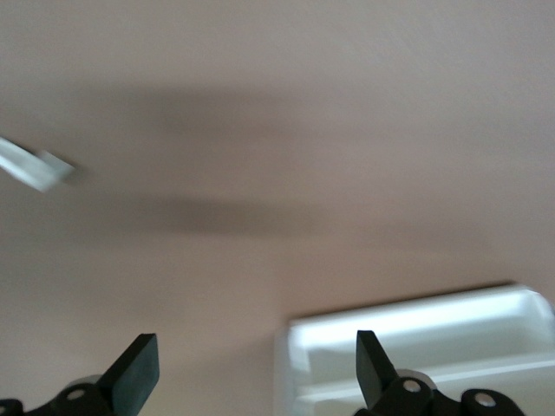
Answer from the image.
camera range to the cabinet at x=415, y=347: 36 cm
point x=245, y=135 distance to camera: 29 cm
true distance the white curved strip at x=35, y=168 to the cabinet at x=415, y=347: 41 cm
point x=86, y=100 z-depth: 28 cm
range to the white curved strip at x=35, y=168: 29 cm
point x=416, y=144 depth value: 30 cm
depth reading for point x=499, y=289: 34 cm
